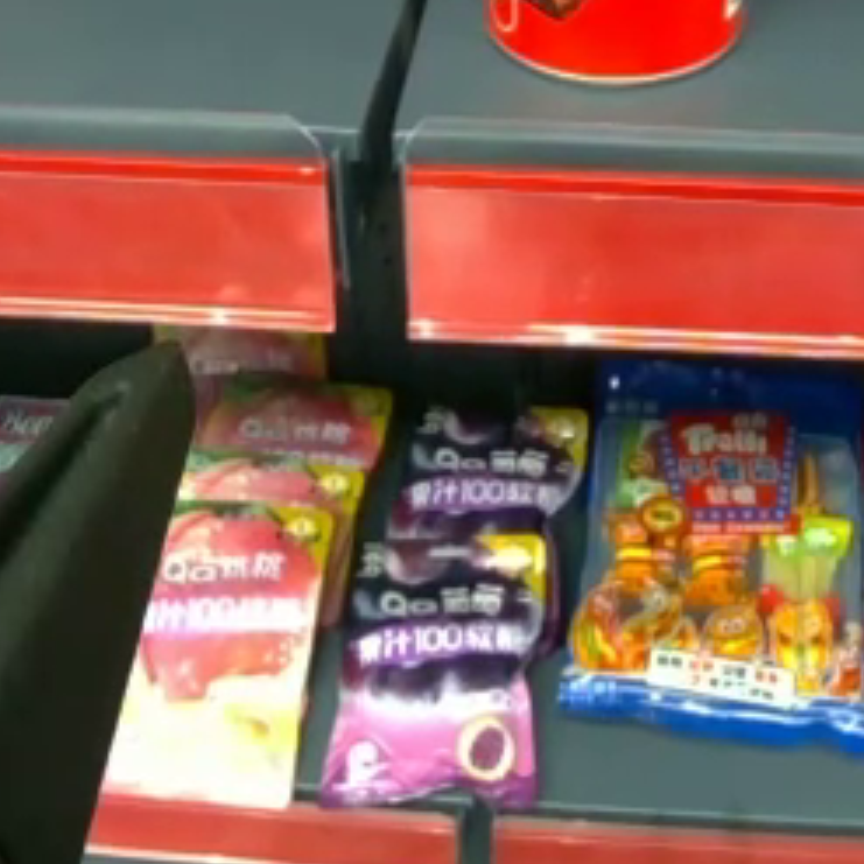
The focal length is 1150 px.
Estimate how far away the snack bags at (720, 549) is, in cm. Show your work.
Physical span ≈ 15.1 cm
Edges: (588, 533), (862, 567)
Apparent span = √((862 − 588)² + (567 − 533)²) = 276 px
Depth = focal length × physical span ÷ apparent span = 1150 × 15.1 ÷ 276 = 62.9 cm
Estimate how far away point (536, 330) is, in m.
0.265
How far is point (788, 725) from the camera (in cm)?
57.7
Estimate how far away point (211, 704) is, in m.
0.589
